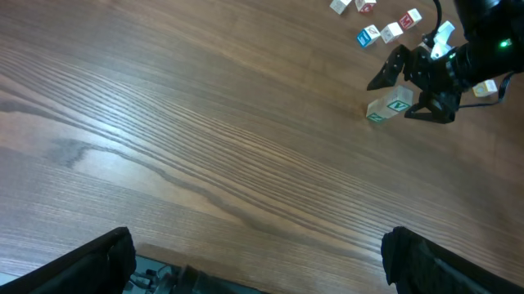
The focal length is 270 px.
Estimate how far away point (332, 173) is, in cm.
48.1
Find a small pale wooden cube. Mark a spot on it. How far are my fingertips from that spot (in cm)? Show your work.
Where the fingertips would meet: pixel (260, 241), depth ≈ 9.5 cm
Small pale wooden cube: pixel (395, 102), depth ≈ 45.8 cm
Ahead = object depth − fingertip depth = 45.8 − 9.5 = 36.3 cm
Right of the fingertips ≈ 23.1 cm
Down from the fingertips ≈ -11.2 cm
Straight-line distance = √(ahead² + right² + down²) = √(36.3² + 23.1² + (-11.2)²) = 44.5 cm
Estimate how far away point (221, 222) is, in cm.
41.2
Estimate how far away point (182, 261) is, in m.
0.384
